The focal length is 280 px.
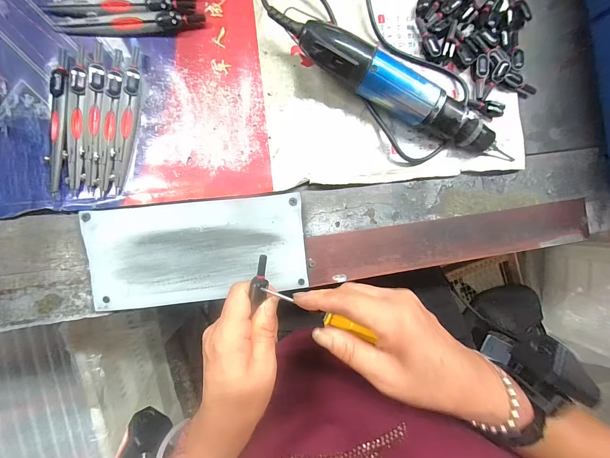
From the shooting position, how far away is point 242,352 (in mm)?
214

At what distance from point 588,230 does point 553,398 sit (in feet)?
0.726

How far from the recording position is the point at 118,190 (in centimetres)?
25.7

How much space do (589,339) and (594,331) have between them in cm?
4.2

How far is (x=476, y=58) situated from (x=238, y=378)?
37.8 cm

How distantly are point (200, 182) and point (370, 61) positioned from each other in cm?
18.9

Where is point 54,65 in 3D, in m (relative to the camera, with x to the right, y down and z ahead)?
(-0.225, -0.147, 0.248)

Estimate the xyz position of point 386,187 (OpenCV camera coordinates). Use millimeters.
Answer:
(85, -43, 292)

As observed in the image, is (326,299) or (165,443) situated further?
(165,443)

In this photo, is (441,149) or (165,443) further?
(441,149)

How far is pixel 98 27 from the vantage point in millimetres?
254

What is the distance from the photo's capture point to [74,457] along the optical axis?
55.5cm

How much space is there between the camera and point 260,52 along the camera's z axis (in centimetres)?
27.4

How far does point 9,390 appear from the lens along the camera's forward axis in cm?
51.6

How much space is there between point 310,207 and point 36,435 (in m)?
0.724

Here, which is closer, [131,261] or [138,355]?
[131,261]

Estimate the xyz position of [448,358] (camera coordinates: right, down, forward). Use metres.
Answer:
(0.098, 0.088, 0.189)

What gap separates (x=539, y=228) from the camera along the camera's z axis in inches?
12.20

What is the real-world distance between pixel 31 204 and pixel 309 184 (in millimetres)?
254

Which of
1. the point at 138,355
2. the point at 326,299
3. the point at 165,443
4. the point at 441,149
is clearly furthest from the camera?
the point at 138,355

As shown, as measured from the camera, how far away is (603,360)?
847 millimetres

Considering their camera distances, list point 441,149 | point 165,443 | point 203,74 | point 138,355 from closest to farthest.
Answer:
point 165,443 → point 203,74 → point 441,149 → point 138,355

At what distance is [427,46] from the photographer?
0.935 ft
